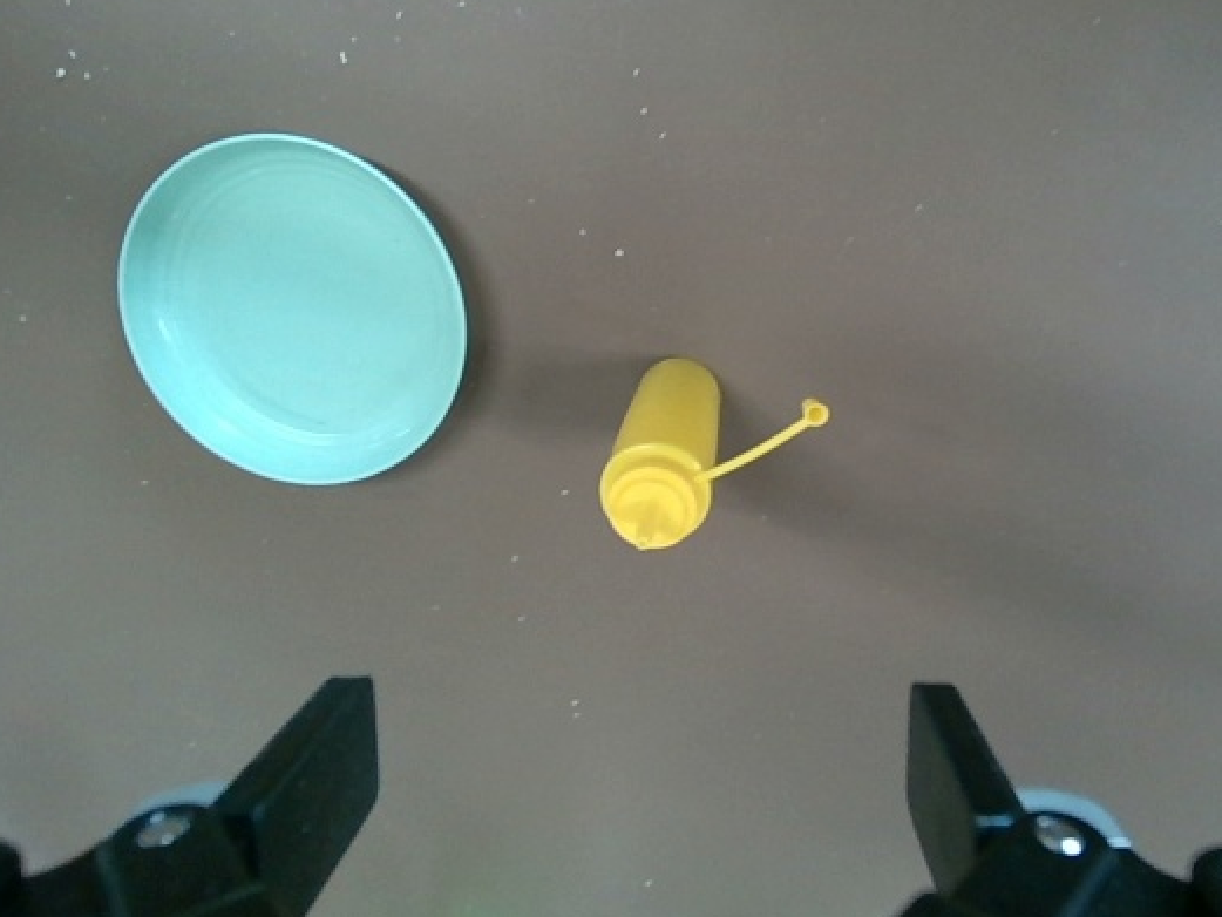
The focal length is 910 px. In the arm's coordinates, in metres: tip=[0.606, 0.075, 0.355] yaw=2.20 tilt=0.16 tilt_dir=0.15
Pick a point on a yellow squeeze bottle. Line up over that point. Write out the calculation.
Yellow squeeze bottle: at (662, 472)
Going straight down, the gripper lands at: (732, 318)
Offset right in the image: about -0.023 m
Offset up in the image: about -0.037 m
Image right, in the arm's axes = (cos(yaw), sin(yaw)) = (cos(2.20), sin(2.20)) = (-0.589, 0.808)
Image up, in the arm's axes = (-sin(yaw), cos(yaw)) = (-0.808, -0.589)
Move = offset right * image right + offset up * image up = -0.023 * (-0.589, 0.808) + (-0.037) * (-0.808, -0.589) = (0.043, 0.003) m
New position = tip + move = (0.606, 0.075) + (0.043, 0.003) = (0.649, 0.078) m
Length of the move = sqrt(0.043^2 + 0.003^2) = 0.043 m
Lined up before moving (within 0.02 m)? 0.043 >= 0.02, so no
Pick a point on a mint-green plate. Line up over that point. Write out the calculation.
Mint-green plate: at (292, 303)
Going straight down, the gripper lands at: (732, 318)
Offset right in the image: about -0.253 m
Offset up in the image: about 0.009 m
Image right, in the arm's axes = (cos(yaw), sin(yaw)) = (cos(2.20), sin(2.20)) = (-0.589, 0.808)
Image up, in the arm's axes = (-sin(yaw), cos(yaw)) = (-0.808, -0.589)
Move = offset right * image right + offset up * image up = -0.253 * (-0.589, 0.808) + 0.009 * (-0.808, -0.589) = (0.142, -0.210) m
New position = tip + move = (0.606, 0.075) + (0.142, -0.210) = (0.748, -0.135) m
Length of the move = sqrt(0.142^2 + (-0.210)^2) = 0.254 m
Lined up before moving (within 0.02 m)? 0.254 >= 0.02, so no
